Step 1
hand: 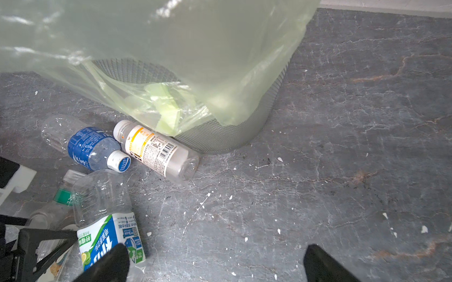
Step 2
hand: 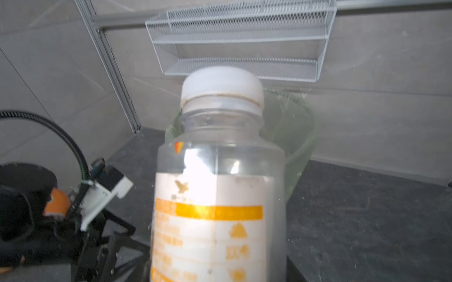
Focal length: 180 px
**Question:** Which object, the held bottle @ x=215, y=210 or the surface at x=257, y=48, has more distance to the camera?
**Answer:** The surface at x=257, y=48 is the more distant one.

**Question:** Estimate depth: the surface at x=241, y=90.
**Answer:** Close to 2.9 inches.

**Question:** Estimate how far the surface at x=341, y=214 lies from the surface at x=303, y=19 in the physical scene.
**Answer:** Around 18.4 inches.

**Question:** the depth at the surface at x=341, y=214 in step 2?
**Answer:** It's about 19.1 inches away.

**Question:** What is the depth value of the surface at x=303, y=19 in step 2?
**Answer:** Around 17.7 inches.

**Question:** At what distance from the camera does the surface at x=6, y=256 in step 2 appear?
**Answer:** It's 7.6 inches away.

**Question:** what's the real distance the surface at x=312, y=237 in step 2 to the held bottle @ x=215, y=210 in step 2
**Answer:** Straight line: 19.1 inches.

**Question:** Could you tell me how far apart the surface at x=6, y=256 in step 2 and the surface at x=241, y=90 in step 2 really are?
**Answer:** It comes to 12.8 inches.

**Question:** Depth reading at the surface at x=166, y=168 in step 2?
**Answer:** About 2.6 inches.

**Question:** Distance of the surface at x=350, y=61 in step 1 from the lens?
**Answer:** Somewhere near 14.3 inches.

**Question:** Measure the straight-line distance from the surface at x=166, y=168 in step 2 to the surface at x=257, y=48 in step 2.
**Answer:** I get 21.4 inches.

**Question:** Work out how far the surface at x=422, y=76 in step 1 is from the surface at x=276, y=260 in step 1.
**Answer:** They're about 15.2 inches apart.

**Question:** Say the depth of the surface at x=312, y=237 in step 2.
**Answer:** About 17.5 inches from the camera.

